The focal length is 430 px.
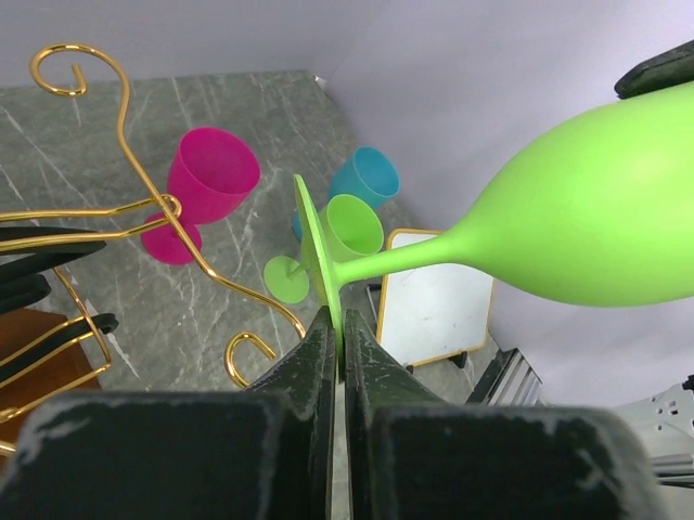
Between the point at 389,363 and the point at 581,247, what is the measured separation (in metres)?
0.085

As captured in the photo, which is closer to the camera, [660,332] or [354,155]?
[354,155]

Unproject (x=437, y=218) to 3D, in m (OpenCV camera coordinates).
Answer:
(0.193, -0.094, 0.898)

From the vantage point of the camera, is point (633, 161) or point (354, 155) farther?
point (354, 155)

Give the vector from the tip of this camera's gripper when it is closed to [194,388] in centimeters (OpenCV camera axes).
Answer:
(-17.0, 12.2, 32.4)

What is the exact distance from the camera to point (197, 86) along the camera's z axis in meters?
0.675

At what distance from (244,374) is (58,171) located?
12.61 inches

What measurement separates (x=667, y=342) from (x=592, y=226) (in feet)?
2.551

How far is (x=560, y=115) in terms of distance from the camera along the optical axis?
69.5 cm

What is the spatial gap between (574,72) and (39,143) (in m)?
0.753

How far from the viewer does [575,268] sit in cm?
14.3

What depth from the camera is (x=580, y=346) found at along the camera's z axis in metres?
0.820

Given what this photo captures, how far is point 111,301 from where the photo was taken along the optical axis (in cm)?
45.9

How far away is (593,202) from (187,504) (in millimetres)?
143

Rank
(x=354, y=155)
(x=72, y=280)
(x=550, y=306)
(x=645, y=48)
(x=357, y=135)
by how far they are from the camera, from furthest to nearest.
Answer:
1. (x=357, y=135)
2. (x=550, y=306)
3. (x=645, y=48)
4. (x=354, y=155)
5. (x=72, y=280)

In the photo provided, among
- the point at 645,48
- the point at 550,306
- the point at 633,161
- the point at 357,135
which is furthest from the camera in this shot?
the point at 357,135

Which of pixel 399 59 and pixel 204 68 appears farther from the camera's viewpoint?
pixel 399 59

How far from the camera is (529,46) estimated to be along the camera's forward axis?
2.240 ft

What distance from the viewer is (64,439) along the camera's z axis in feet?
0.106

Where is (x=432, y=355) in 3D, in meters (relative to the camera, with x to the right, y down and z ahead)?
(0.139, 0.150, 0.686)

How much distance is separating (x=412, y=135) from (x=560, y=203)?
760mm

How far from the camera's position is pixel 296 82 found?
840 mm

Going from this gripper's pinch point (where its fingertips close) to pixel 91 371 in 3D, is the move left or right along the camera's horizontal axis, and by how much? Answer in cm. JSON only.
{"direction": "left", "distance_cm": 25.2}

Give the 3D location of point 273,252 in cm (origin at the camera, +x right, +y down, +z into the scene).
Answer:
(-10.5, -1.4, 62.3)

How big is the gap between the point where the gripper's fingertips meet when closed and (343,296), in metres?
0.520

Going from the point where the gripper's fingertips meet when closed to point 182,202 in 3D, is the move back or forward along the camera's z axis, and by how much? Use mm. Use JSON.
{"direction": "forward", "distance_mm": 278}

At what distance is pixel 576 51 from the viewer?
2.130ft
